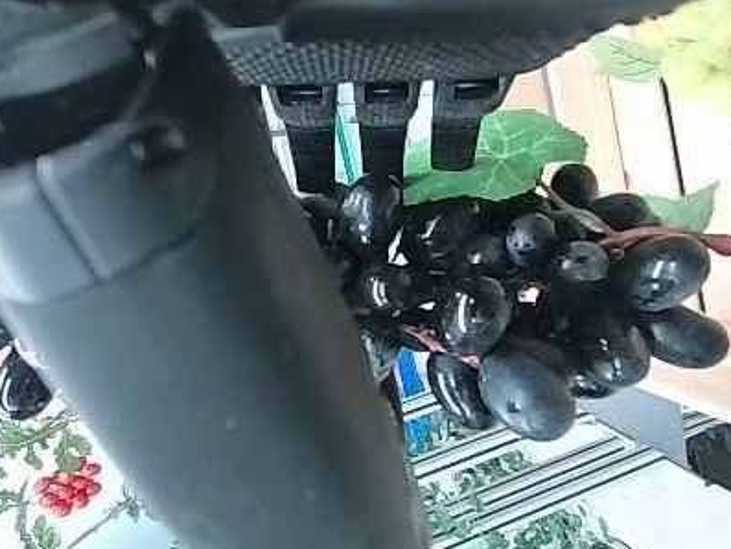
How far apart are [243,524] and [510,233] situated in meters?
0.112

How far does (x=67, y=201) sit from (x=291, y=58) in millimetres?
37

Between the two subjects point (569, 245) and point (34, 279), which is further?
point (569, 245)

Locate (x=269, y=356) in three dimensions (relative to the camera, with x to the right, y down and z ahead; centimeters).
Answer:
(-1.2, 1.0, 6.7)

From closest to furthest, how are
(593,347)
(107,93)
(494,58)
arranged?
(107,93) → (494,58) → (593,347)

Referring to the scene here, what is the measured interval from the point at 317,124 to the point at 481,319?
0.068m

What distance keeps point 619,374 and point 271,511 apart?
118 mm

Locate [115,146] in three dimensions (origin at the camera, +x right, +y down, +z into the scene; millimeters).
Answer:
(-24, -12, 52)

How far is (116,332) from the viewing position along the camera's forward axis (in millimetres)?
59

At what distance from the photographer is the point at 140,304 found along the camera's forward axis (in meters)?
0.058

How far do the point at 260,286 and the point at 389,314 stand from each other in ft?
0.322

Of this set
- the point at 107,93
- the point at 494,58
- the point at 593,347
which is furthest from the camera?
the point at 593,347

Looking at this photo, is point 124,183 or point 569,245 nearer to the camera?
point 124,183

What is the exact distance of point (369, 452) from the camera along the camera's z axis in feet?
0.271

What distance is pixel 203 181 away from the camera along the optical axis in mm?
58

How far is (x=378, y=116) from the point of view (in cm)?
14.0

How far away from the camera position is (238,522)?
7.3cm

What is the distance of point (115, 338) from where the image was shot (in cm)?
5.9

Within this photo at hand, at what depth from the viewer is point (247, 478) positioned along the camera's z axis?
0.071m

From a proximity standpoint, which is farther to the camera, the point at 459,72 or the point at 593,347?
the point at 593,347

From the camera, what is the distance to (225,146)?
0.198ft

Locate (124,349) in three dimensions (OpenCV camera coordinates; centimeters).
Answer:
(-2.7, 0.8, 6.0)
